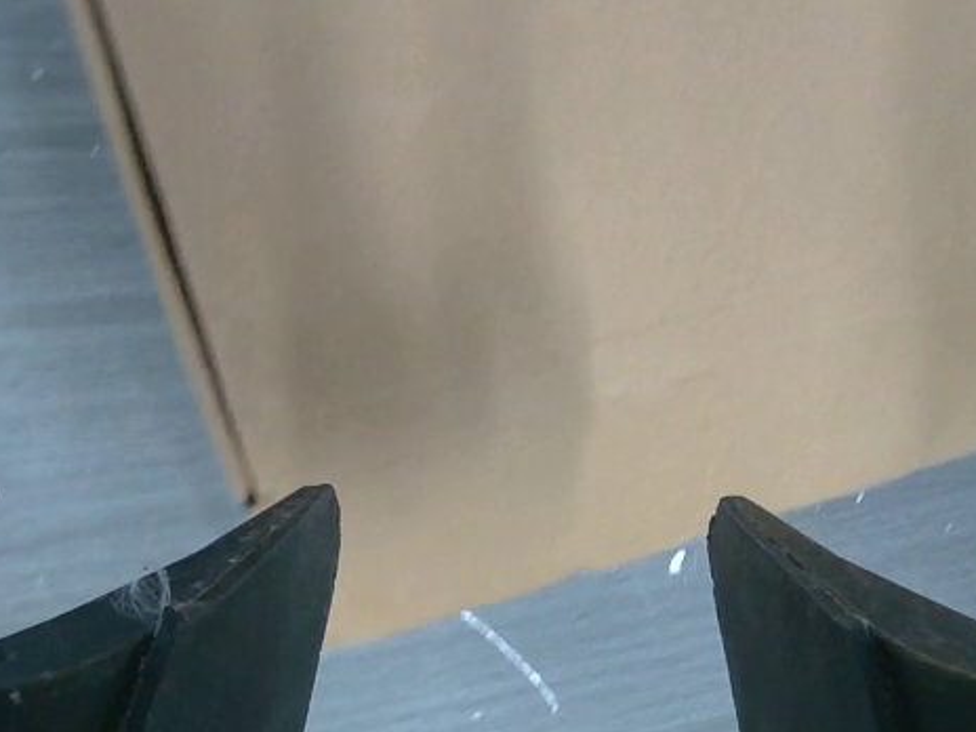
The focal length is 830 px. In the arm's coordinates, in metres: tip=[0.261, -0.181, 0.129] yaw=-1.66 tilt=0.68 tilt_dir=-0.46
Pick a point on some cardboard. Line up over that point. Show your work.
Cardboard: pixel (566, 221)
Where the gripper would land: (452, 416)
Offset right in the picture ≈ 0.028 m
Offset up in the picture ≈ 0.047 m
Picture right, in the arm's axes = (cos(yaw), sin(yaw)) = (cos(-1.66), sin(-1.66)) = (-0.089, -0.996)
Picture up, in the arm's axes = (-sin(yaw), cos(yaw)) = (0.996, -0.089)
Move = offset right · picture right + offset up · picture up = 0.028 · (-0.089, -0.996) + 0.047 · (0.996, -0.089) = (0.044, -0.032) m
New position = tip + move = (0.261, -0.181) + (0.044, -0.032) = (0.305, -0.213) m
Length of the move = √(0.044² + (-0.032)²) = 0.054 m
Lined up to begin with (within 0.02 m)? 0.054 ≥ 0.02, so no
